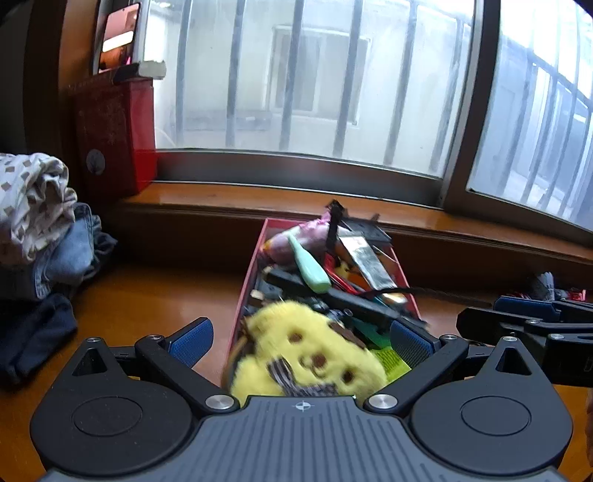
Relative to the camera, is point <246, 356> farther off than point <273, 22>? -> no
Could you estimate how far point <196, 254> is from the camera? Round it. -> 16 in
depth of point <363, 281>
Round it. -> 10 in
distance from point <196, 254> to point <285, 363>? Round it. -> 13 in
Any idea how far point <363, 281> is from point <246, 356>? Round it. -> 6 in
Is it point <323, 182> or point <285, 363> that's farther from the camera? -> point <323, 182>
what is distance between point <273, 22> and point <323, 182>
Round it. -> 14 in
